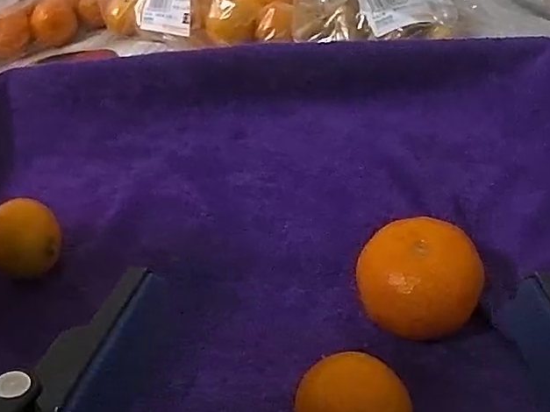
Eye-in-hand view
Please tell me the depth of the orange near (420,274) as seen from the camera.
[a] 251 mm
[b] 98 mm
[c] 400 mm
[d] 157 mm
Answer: d
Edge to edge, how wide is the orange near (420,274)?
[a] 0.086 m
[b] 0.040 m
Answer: b
